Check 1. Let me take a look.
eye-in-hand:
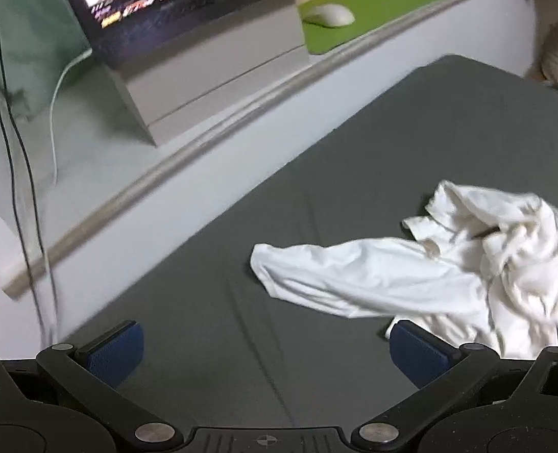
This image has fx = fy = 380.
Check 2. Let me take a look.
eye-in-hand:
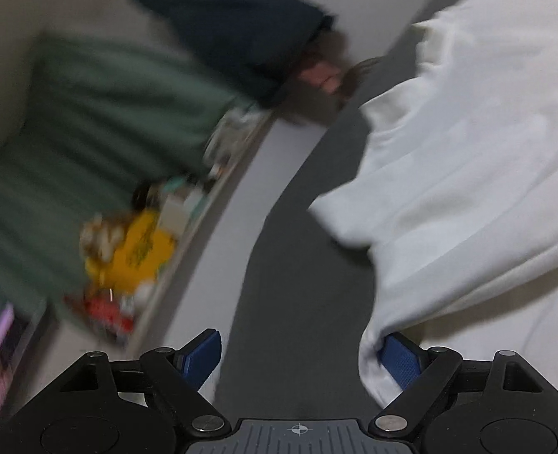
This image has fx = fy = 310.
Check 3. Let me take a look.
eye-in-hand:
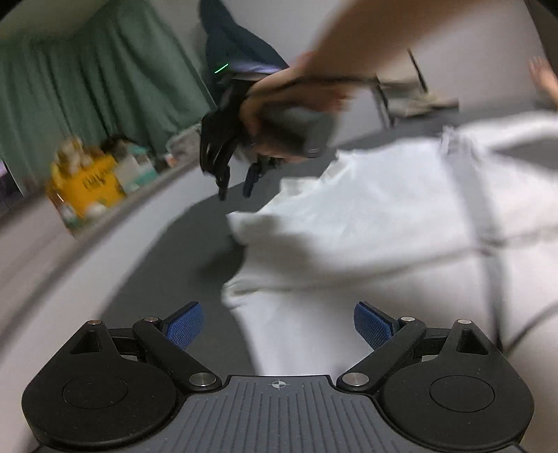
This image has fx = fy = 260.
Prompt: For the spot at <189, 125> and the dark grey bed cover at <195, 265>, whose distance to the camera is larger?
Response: The spot at <189, 125>.

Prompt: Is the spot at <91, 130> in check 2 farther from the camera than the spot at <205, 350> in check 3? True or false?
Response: True.

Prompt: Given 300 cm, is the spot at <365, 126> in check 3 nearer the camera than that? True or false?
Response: True.

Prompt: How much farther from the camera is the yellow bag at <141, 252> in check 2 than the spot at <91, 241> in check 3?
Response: 47.1 cm.

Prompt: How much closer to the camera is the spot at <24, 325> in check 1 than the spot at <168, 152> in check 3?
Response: 87.2 cm.

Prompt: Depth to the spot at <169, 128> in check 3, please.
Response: 131.7 cm.

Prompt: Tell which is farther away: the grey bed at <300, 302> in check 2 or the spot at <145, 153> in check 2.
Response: The spot at <145, 153> in check 2.

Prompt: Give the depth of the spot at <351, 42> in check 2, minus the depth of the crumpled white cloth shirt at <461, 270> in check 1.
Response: 97.0 cm.

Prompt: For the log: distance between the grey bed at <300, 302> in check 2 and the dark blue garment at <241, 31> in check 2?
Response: 117.1 cm.

